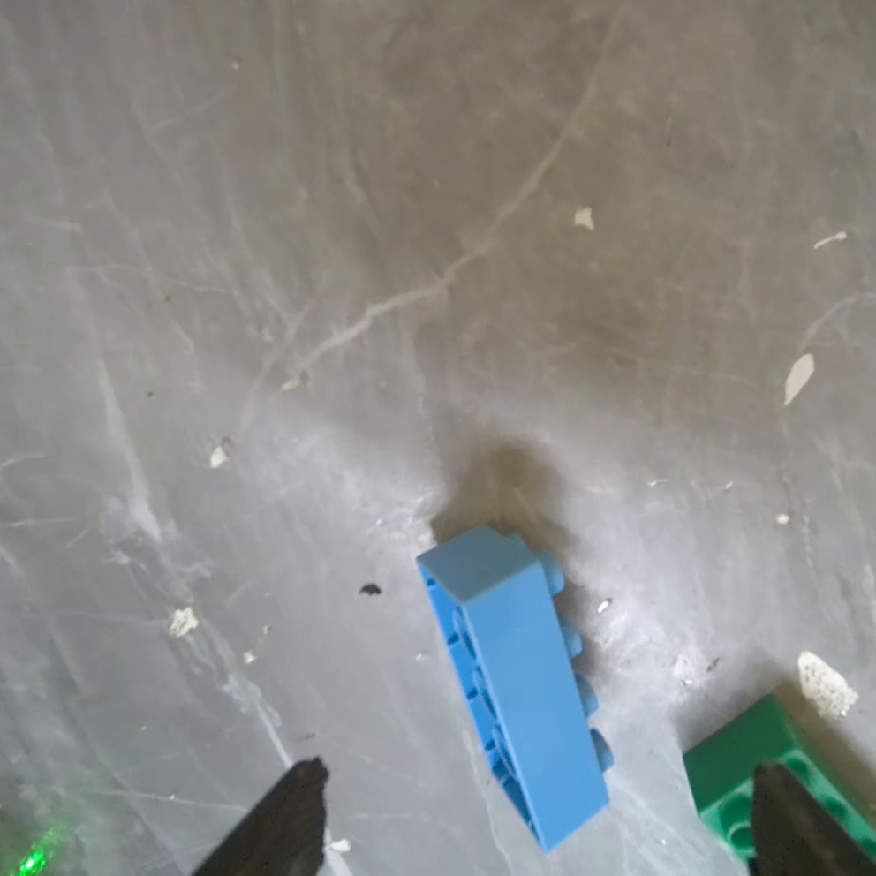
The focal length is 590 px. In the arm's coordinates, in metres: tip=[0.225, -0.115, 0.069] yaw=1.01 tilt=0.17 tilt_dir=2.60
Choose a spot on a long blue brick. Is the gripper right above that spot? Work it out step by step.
Long blue brick: at (517, 682)
Where the gripper would land: (527, 668)
Gap right in the image ≈ -0.002 m
Gap up in the image ≈ -0.004 m
Image right, in the arm's axes = (cos(yaw), sin(yaw)) = (cos(1.01), sin(1.01)) = (0.532, 0.847)
Image up, in the arm's axes = (-sin(yaw), cos(yaw)) = (-0.847, 0.532)
Move = gap right × image right + gap up × image up = -0.002 × (0.532, 0.847) + (-0.004) × (-0.847, 0.532) = (0.002, -0.004) m
Goal = tip + move = (0.225, -0.115) + (0.002, -0.004) = (0.227, -0.119) m
Length of the move = √(0.002² + (-0.004)²) = 0.004 m
Lined up (within 0.02 m)? 0.004 < 0.02, so yes
